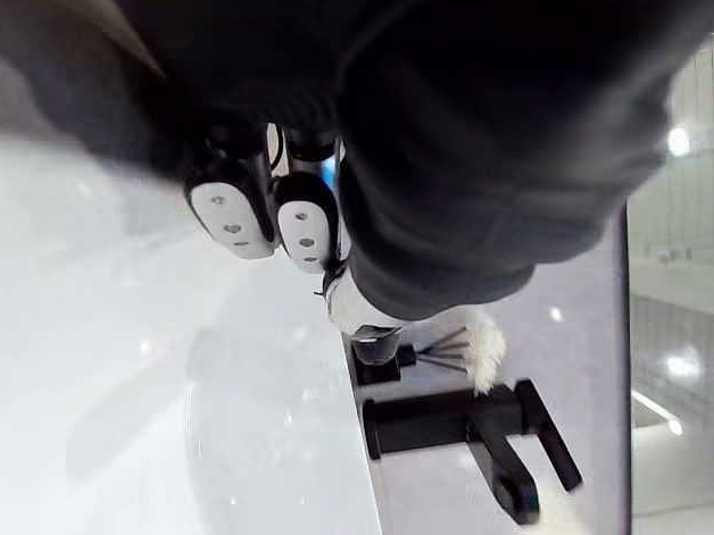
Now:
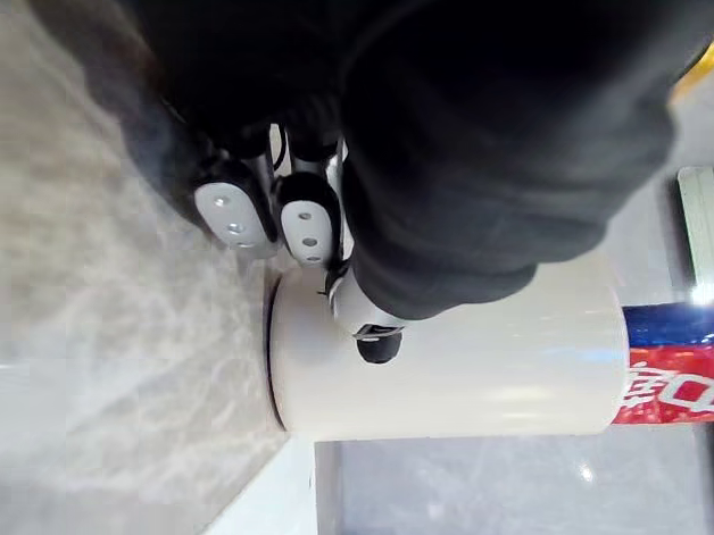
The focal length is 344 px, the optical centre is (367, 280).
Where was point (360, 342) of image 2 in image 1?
on the gripper
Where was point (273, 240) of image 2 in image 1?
on the gripper
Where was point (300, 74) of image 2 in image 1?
on the gripper
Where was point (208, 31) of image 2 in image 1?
on the gripper
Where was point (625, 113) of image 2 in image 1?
on the gripper
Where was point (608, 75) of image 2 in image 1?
on the gripper
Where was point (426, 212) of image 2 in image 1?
on the gripper
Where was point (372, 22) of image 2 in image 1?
on the gripper
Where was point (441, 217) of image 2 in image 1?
on the gripper
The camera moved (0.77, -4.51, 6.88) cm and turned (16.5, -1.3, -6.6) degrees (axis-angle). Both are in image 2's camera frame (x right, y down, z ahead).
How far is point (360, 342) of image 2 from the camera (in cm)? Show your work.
Match in image 1: it moves with the camera, so can't triangulate
Depth by eye ≈ 12.9 cm
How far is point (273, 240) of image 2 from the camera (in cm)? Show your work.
Match in image 1: it moves with the camera, so can't triangulate
Depth by eye ≈ 11.6 cm
